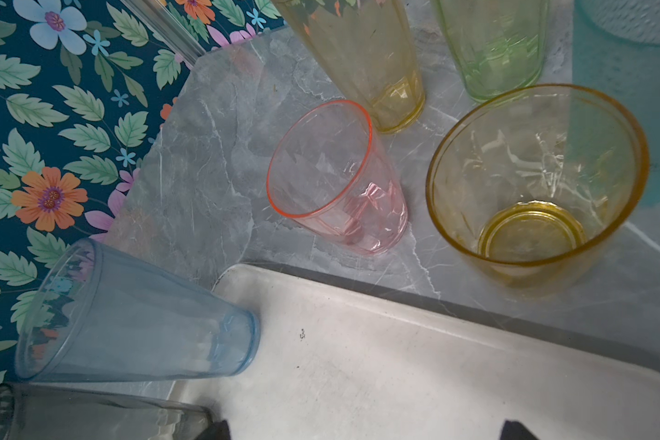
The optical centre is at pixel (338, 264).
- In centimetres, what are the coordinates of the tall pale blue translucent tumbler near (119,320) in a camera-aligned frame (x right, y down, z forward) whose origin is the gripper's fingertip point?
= (-14.6, -1.6, 9.4)
